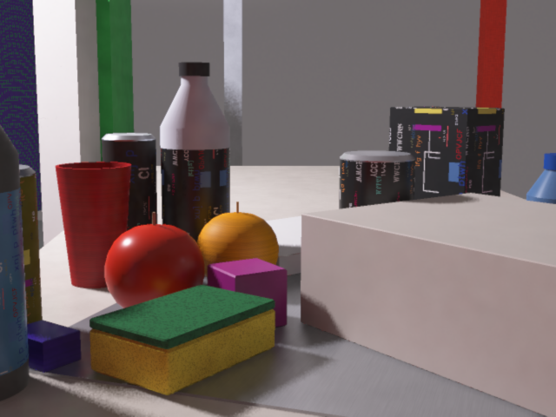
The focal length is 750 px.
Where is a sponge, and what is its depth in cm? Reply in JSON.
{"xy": [181, 337], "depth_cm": 43.8}
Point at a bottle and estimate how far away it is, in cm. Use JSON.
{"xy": [195, 155], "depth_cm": 70.5}
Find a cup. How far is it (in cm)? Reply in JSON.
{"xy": [92, 215], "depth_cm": 66.2}
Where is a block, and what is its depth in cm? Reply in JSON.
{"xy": [52, 346], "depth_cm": 47.4}
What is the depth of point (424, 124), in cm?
74.8
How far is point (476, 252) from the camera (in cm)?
43.8
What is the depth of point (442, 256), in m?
0.458
